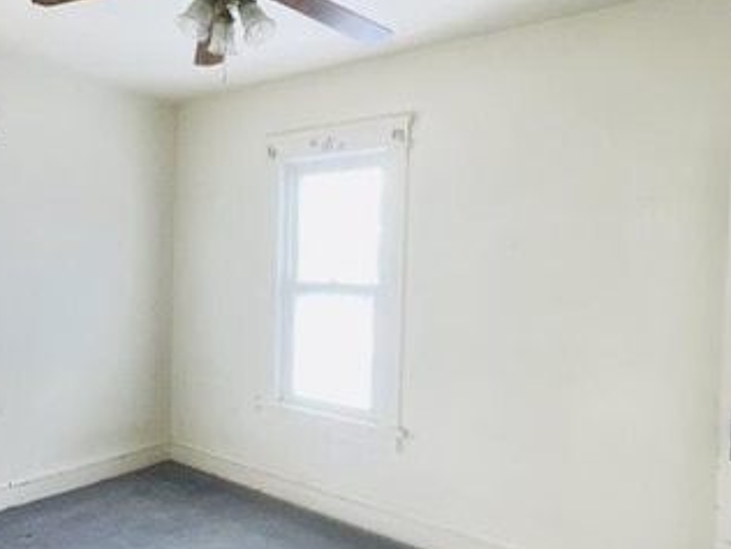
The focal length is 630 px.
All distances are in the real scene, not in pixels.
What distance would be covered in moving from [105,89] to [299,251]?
1623mm

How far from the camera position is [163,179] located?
4249 millimetres

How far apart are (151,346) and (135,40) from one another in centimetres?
209

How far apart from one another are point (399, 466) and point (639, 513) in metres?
1.13

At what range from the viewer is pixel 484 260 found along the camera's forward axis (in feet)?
10.5

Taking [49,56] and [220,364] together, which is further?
[220,364]

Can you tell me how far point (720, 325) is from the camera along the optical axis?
2696mm

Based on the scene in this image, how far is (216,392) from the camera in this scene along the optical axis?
416 centimetres

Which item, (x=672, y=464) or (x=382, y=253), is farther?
(x=382, y=253)

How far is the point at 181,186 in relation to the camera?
14.2 feet

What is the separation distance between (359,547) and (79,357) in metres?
2.03

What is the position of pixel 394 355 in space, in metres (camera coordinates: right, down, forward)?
(0.12, 0.43, 3.44)

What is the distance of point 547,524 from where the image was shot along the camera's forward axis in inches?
119

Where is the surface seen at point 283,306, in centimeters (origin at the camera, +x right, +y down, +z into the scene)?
(-54, 20, 389)

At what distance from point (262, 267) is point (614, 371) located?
6.75ft

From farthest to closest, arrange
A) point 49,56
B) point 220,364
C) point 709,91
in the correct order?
point 220,364, point 49,56, point 709,91

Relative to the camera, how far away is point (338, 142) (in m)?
3.60

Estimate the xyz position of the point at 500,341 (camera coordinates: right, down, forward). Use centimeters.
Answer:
(61, 32, 315)

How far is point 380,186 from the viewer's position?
3.54 metres

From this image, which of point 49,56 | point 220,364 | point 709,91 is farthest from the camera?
point 220,364

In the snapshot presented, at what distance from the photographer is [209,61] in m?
2.46

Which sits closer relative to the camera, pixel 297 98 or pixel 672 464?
pixel 672 464

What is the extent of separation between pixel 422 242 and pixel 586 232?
2.58 feet
